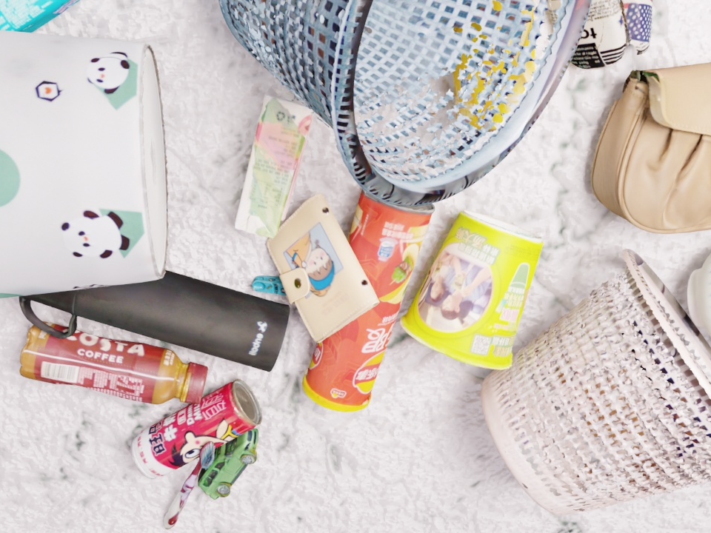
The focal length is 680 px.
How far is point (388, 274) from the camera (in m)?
0.614
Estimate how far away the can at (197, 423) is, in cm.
71.1
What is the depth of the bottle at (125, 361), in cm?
67.5
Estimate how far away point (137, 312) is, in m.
0.615
